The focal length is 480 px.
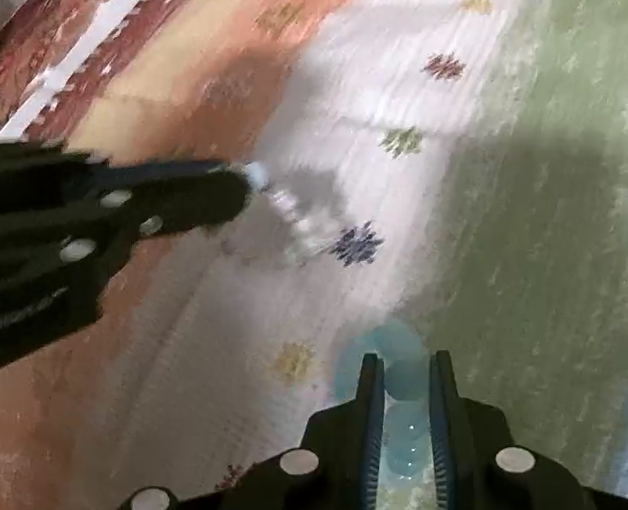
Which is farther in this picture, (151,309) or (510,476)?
(151,309)

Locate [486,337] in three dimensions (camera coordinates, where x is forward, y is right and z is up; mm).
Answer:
(180, 67, -33)

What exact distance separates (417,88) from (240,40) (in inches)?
5.86

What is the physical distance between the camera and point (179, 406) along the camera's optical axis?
0.211 m

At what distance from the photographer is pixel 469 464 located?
0.251ft

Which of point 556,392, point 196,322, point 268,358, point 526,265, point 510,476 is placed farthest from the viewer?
point 196,322

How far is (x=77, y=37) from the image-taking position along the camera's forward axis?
44.0 centimetres

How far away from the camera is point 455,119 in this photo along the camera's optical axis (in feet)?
0.752

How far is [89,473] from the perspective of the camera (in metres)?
0.210

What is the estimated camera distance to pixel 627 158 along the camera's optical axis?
7.38 inches

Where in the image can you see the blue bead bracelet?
(402,398)

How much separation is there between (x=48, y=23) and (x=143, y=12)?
0.198 m

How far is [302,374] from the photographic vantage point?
0.199 metres

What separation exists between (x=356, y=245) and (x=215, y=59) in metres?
0.192

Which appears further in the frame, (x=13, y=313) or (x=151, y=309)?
(x=151, y=309)

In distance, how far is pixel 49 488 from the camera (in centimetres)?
21.3

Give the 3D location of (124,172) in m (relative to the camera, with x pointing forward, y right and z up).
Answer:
(0.144, -0.061, 0.025)

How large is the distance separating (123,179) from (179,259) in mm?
112
